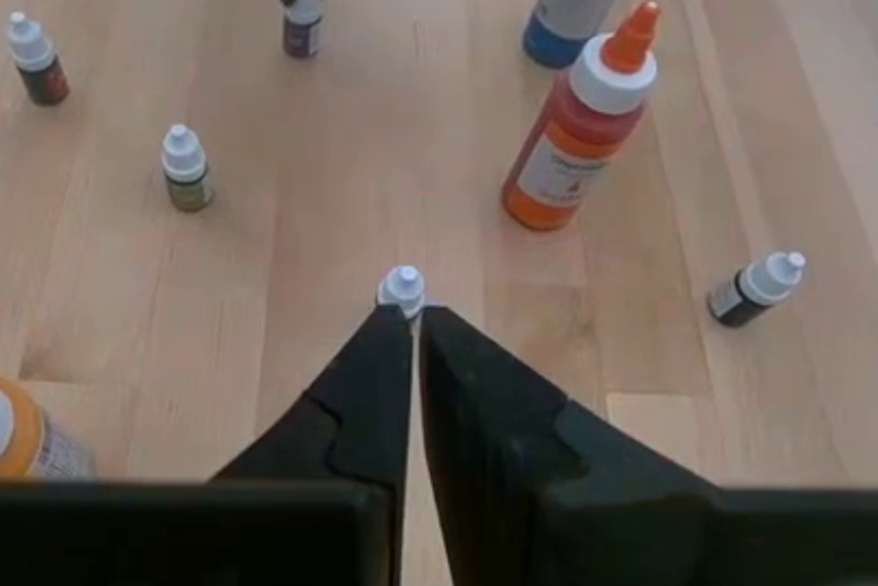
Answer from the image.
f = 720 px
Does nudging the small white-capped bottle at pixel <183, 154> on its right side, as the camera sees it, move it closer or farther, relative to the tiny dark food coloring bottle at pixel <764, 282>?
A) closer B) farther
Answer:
B
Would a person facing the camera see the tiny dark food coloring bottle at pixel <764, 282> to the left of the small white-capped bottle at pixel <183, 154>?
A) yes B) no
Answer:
A
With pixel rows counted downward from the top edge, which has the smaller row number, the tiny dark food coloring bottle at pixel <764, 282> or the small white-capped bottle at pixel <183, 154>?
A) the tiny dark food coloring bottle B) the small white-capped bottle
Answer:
B
